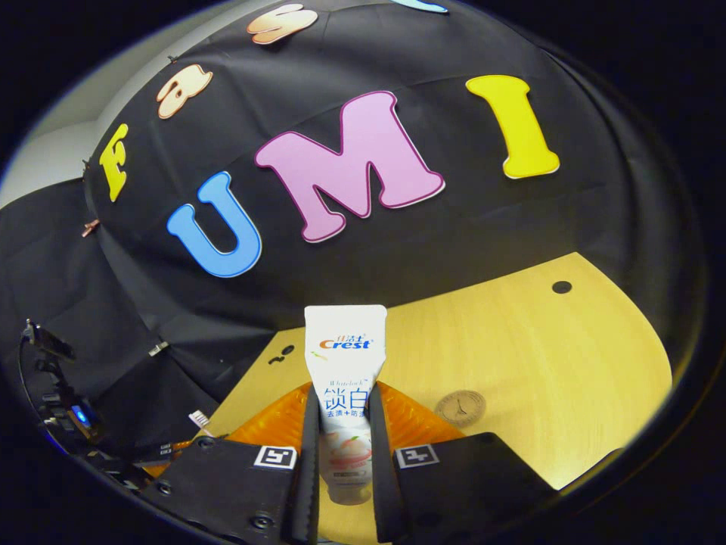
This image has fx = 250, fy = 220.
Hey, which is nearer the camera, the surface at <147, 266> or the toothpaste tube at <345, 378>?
The toothpaste tube at <345, 378>
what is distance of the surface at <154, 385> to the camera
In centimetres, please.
Around 62.6 centimetres
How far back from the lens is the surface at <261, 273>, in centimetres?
Around 71.5 centimetres
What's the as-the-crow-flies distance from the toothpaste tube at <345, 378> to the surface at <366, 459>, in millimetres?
Around 50 millimetres
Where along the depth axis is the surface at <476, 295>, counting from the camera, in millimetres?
Around 662 millimetres
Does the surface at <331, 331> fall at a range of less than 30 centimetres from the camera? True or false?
True
